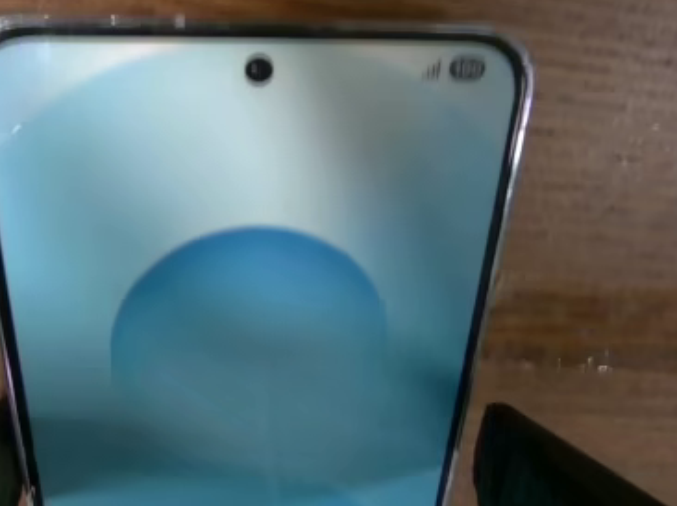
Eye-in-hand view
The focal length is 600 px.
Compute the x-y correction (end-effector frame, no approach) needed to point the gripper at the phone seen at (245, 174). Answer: Left 0.1cm, then up 4.4cm
